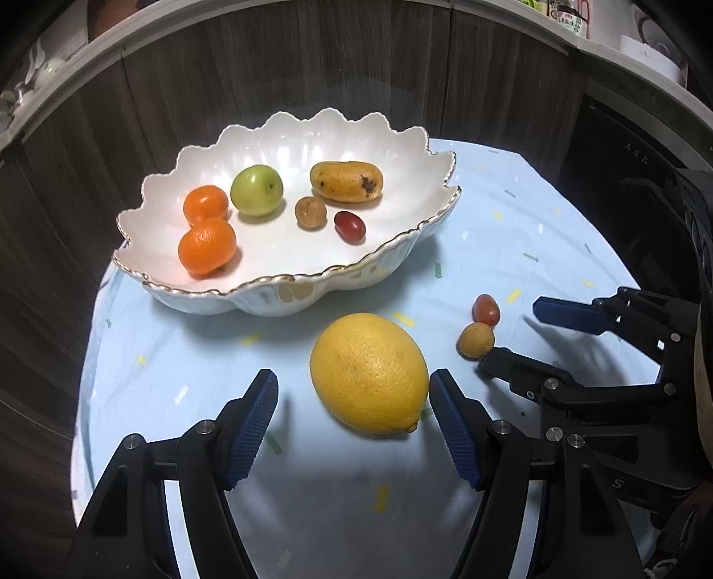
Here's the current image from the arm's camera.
Query: Which is farther from the spot the photo was taken from, the green apple or the point at column 350, row 145? Don't guess: give N/A if it isn't shown.
Result: The point at column 350, row 145
Query: what depth is the point at column 411, row 361 at
(Unit: centimeters)
Result: 11.4 centimetres
Query: what's the real distance the spotted yellow mango at pixel column 347, row 181 to the point at column 252, row 411
(Unit: centimeters)
Don't guess: give N/A if it isn't shown.
Result: 19.5 centimetres
Query: Range to the point at column 303, row 201 (centimeters)?
Result: 21.0 centimetres
